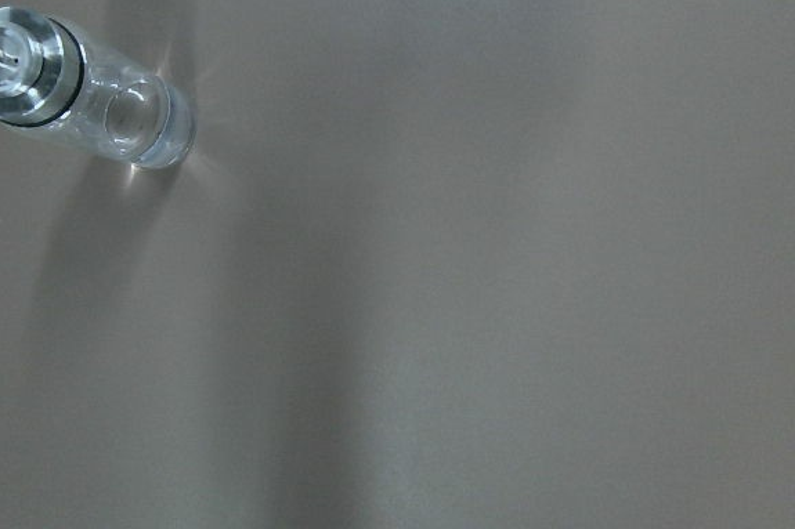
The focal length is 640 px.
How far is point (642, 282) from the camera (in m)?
0.42
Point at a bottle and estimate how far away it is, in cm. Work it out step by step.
Pixel: (35, 72)
Edges: (35, 137), (69, 22)
Apparent span = sqrt((69 - 35)^2 + (137 - 22)^2) = 120 px
Real span: about 5.7 cm
Distance = focal length * real span / apparent span = 640 * 5.7 / 120 = 30.4 cm
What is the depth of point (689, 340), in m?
0.41
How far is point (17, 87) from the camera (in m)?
0.28
